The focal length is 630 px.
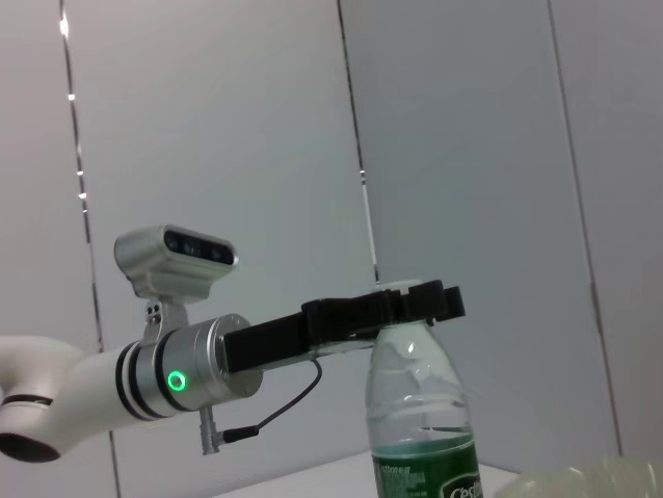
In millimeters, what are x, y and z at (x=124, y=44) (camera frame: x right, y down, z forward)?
(-276, -273, 851)

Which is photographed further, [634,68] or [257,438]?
[257,438]

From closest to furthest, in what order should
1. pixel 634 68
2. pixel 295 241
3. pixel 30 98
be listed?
1. pixel 634 68
2. pixel 30 98
3. pixel 295 241

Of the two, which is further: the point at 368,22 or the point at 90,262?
the point at 368,22

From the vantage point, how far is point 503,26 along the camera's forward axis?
69.4cm

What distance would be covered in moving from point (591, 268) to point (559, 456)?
0.690 ft

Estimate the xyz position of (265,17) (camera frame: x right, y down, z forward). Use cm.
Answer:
(-9.8, -34.5, 94.5)

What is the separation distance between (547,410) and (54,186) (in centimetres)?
63.7

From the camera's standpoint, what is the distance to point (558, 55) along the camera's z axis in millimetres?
629

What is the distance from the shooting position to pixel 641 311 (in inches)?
22.29

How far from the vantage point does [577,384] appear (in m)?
0.64

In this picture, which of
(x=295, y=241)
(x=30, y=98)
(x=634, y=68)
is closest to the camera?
(x=634, y=68)

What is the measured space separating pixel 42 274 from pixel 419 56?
55.0 cm

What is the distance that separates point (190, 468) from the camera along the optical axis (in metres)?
0.82

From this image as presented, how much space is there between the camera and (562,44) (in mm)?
622

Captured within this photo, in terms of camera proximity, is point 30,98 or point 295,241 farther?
point 295,241

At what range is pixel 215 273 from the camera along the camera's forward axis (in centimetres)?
46.5

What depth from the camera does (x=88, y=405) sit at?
427 millimetres

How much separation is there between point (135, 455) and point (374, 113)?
575 mm

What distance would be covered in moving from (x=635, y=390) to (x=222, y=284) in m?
0.52

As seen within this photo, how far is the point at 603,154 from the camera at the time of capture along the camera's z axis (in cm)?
59.0

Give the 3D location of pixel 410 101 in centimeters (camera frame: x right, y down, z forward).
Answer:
(10.8, -20.1, 85.7)

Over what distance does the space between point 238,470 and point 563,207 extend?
1.760 ft
